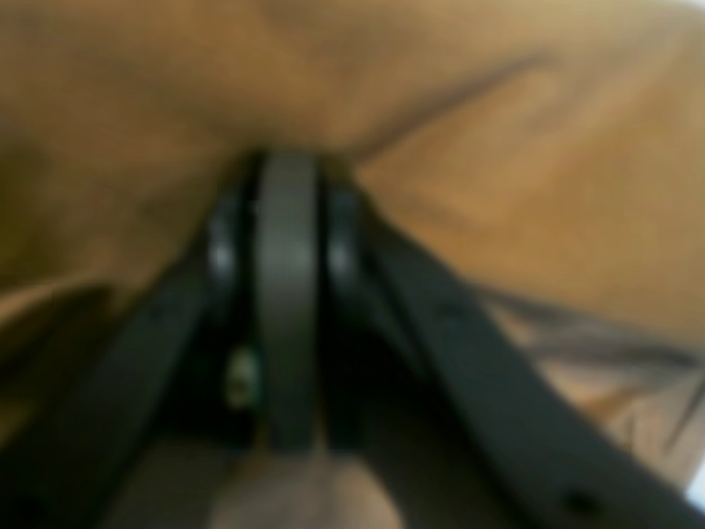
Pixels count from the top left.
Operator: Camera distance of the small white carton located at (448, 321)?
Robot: not visible
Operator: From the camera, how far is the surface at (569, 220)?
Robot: 11.9 cm
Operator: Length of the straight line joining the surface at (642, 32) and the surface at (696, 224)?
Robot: 3.2 cm
